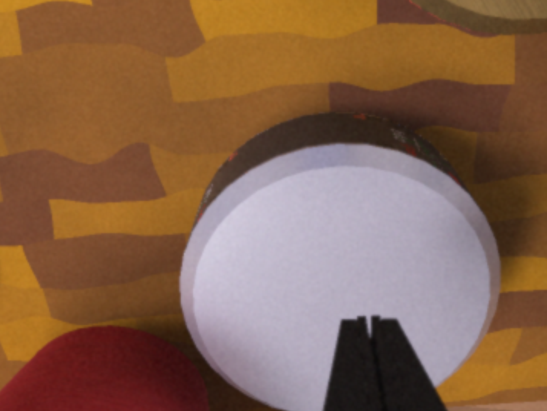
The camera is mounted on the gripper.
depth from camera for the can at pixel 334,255 154 mm
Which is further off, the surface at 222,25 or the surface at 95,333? the surface at 95,333
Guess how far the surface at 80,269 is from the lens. 198 mm
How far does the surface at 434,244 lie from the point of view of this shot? 152 mm
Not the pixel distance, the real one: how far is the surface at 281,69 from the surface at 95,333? 103 mm
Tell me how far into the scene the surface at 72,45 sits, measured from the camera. 169 mm
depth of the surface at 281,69 170 mm
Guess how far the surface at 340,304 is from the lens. 160 mm
